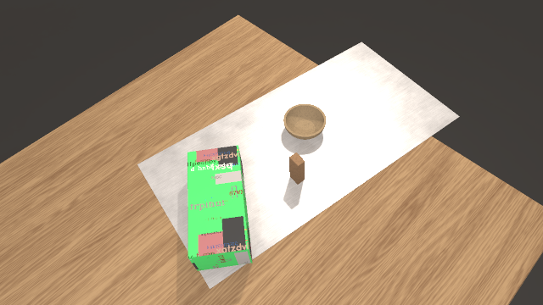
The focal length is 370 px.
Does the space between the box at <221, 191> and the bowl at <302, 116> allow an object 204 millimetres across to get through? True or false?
false

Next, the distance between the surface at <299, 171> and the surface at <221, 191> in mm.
162 millimetres

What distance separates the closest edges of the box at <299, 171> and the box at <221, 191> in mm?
99 millimetres

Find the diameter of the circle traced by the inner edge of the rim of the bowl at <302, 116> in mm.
87 millimetres

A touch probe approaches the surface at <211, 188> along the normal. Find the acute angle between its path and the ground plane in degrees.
90°

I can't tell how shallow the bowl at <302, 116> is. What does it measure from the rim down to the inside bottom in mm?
31 millimetres

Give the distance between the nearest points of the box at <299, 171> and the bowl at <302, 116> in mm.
68 millimetres

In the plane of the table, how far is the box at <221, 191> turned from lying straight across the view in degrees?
83°

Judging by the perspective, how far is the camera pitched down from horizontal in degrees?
56°

